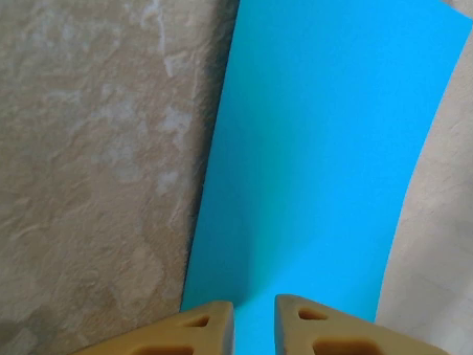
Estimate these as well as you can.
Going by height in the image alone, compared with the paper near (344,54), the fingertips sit lower.
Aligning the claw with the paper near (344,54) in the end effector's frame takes 2.1cm right and 5.4cm up.
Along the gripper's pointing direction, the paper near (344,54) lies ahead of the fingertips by 2.5cm.
